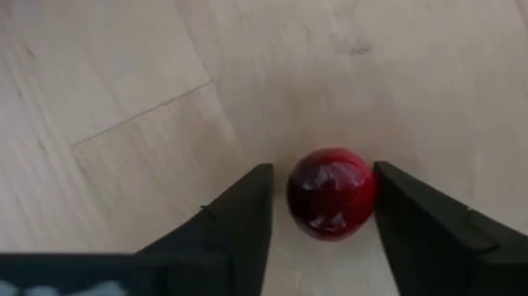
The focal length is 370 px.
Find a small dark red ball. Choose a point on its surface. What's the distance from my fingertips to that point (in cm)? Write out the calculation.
Where the fingertips would meet: pixel (322, 177), depth ~ 10.9 cm
Small dark red ball: pixel (329, 192), depth ~ 8.9 cm
Ahead = object depth - fingertip depth = 8.9 - 10.9 = -2.0 cm
Right of the fingertips ~ 0.0 cm
Down from the fingertips ~ 0.0 cm
Distance = sqrt(ahead**2 + right**2 + down**2) = sqrt((-2.0)**2 + 0.0**2 + 0.0**2) = 2.0 cm
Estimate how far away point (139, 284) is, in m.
0.035
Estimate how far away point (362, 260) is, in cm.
10.7
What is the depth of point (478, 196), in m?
0.108
